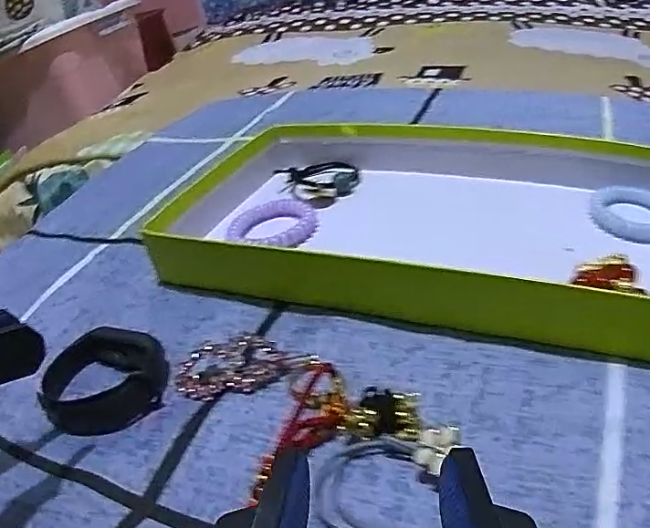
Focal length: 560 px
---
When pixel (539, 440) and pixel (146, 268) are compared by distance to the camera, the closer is pixel (539, 440).
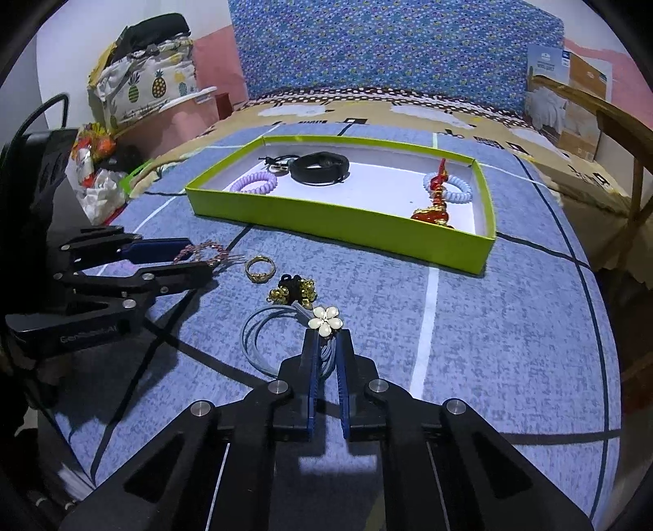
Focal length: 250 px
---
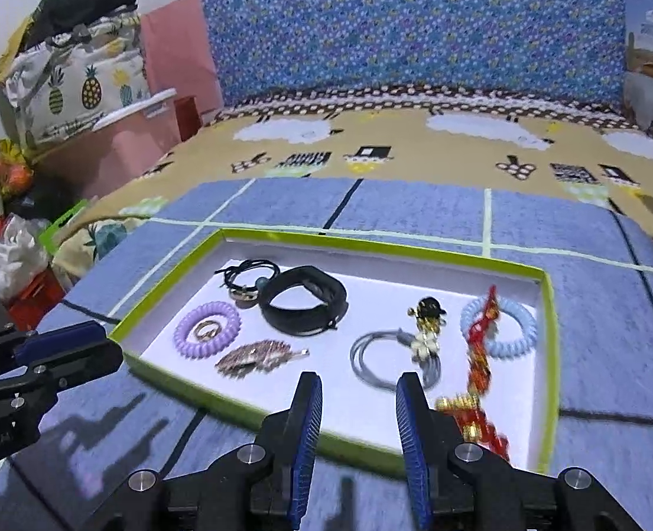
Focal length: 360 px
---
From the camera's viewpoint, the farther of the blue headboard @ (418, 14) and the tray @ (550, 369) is the blue headboard.
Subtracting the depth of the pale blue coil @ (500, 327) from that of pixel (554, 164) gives 400 millimeters.
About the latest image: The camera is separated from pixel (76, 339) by 164 millimeters.
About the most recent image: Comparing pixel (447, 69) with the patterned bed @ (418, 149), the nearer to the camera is the patterned bed @ (418, 149).
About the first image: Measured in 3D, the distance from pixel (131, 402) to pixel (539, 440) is 163 millimeters.
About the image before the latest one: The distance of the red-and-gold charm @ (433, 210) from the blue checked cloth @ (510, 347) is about 112 millimeters.
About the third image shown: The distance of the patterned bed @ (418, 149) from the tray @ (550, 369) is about 655 millimeters.
